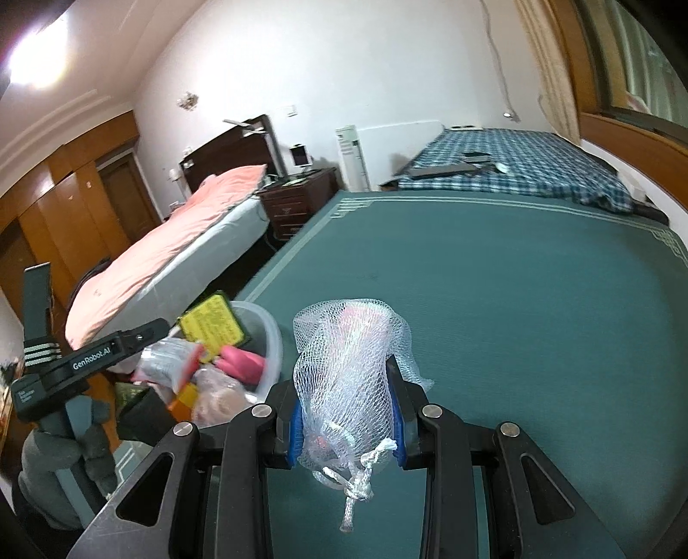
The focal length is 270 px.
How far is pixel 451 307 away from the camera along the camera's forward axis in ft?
0.82

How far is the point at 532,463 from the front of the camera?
1.80 inches

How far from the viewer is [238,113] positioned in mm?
1856

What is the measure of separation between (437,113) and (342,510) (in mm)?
1747

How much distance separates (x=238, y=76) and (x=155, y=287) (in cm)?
188.5

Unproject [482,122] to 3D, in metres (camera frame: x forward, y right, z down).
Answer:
(1.153, 0.802, -0.988)

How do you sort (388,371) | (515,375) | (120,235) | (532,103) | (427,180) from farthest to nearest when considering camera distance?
(120,235)
(532,103)
(427,180)
(515,375)
(388,371)

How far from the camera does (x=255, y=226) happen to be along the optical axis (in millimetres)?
1897

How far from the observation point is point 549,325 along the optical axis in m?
0.19

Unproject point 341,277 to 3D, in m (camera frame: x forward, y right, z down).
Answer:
(0.342, -0.004, -0.018)

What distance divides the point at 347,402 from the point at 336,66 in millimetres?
1960

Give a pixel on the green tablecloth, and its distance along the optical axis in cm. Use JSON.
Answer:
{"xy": [494, 280], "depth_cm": 25.9}

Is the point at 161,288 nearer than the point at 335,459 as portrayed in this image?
No

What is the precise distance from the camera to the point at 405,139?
4.739 feet

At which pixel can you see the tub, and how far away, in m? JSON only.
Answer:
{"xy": [271, 333], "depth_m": 0.244}

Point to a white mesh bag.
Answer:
[348, 366]

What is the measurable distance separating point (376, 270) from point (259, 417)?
277 millimetres

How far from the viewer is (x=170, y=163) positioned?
108.83 inches

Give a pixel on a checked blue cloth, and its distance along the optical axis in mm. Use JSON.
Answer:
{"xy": [516, 168], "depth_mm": 459}

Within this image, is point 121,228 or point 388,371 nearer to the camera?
point 388,371

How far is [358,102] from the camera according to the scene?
142.4 cm
